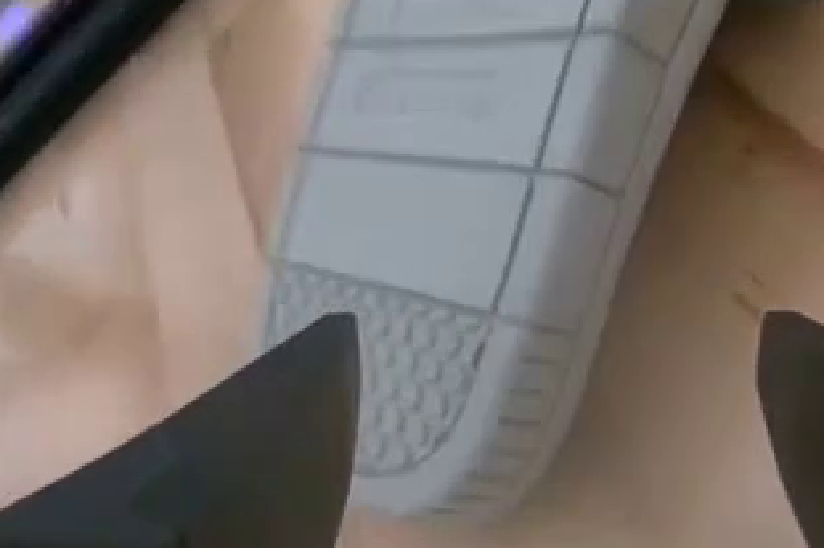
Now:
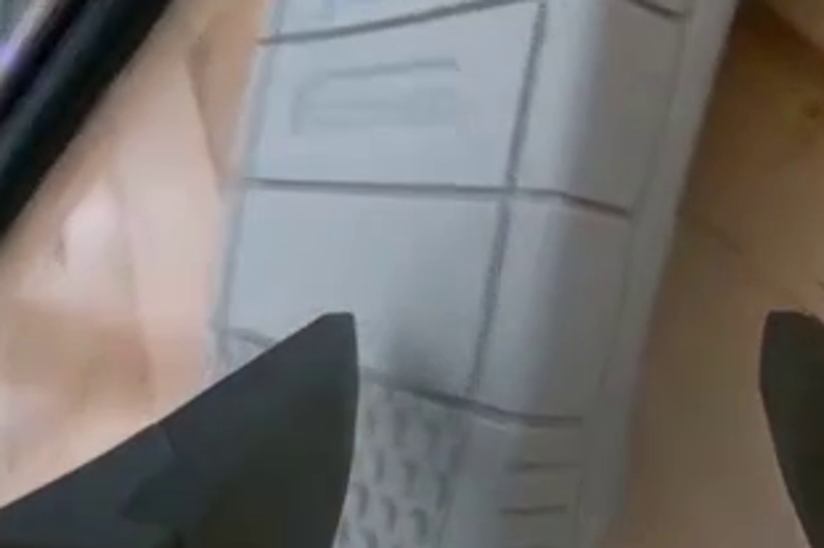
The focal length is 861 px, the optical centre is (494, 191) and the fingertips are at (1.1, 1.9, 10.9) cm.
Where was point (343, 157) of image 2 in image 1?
[400, 137]
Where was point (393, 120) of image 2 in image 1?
[441, 112]
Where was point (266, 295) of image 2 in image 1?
[324, 236]
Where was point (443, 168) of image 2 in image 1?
[483, 149]
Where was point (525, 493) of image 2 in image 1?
[529, 379]
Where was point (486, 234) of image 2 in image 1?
[516, 198]
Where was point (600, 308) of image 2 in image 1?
[591, 258]
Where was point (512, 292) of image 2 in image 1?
[532, 240]
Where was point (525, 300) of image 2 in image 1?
[542, 246]
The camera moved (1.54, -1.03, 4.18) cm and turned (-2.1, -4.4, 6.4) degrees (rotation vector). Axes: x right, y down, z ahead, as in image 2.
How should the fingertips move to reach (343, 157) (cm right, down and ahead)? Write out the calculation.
In image 1: (400, 137)
Lens distortion: small
Without the rotation = (400, 137) rotated by (2.1, 4.4, -6.4) degrees = (459, 113)
Parallax in x = 459 - 343 = 116 px
Pixels from centre = 459 - 494 = -35 px
Depth = (focal length * move right - pixels from centre * move ahead) / parallax = (861 * 1.54 - (-35) * 4.18) / 116 = (1325.94 - (-146.3)) / 116 = 1472.24 / 116 = 12.7 cm
Right of the camera = (x - centre x) * depth / focal length = (343 - 494) * 12.7 / 861 = -2.2 cm
Down from the camera = (y - centre y) * depth / focal length = (157 - 191) * 12.7 / 861 = -0.5 cm
From the fingertips = (right, down, depth) - fingertips = (-2.2, -0.5, 12.7) - (1.1, 1.9, 10.9) = (-3.3, -2.4, 1.8) cm
Would the fingertips close on that exact spot? no
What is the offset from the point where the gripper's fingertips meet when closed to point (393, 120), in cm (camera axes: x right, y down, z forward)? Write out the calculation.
In image 1: (441, 112)
Lens distortion: small
Without the rotation = (441, 112) rotated by (2.1, 4.4, -6.4) degrees = (497, 83)
Parallax in x = 497 - 393 = 104 px
Pixels from centre = 497 - 494 = 3 px
Depth = (focal length * move right - pixels from centre * move ahead) / parallax = (861 * 1.54 - 3 * 4.18) / 104 = (1325.94 - 12.54) / 104 = 1313.4 / 104 = 12.6 cm
Right of the camera = (x - centre x) * depth / focal length = (393 - 494) * 12.6 / 861 = -1.5 cm
Down from the camera = (y - centre y) * depth / focal length = (120 - 191) * 12.6 / 861 = -1.0 cm
From the fingertips = (right, down, depth) - fingertips = (-1.5, -1.0, 12.6) - (1.1, 1.9, 10.9) = (-2.6, -2.9, 1.7) cm
Would the fingertips close on that exact spot? no
